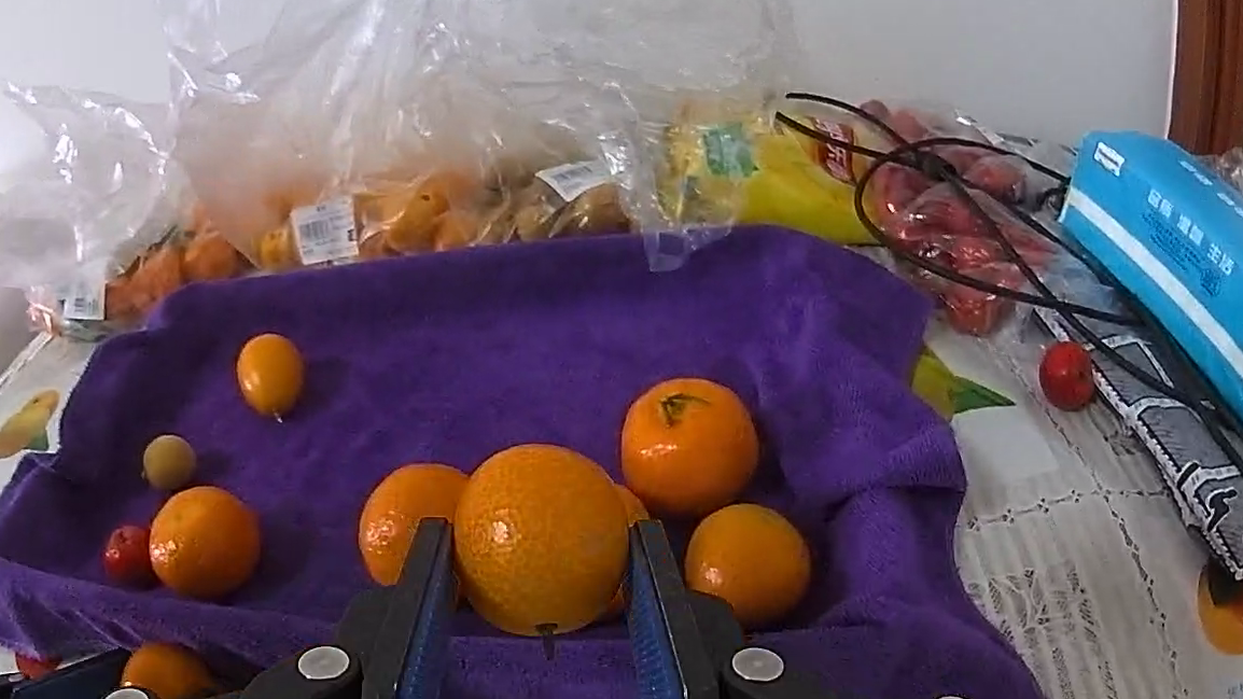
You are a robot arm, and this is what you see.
> To drag the small red fruit near x=1069, y=378 toward the middle of the image, which side of it do you hold, right or left?
Left.
> In a horizontally mirrored copy of this shot, the small red fruit near x=1069, y=378 sits on which side of the orange near x=692, y=446, right or left?
Left.
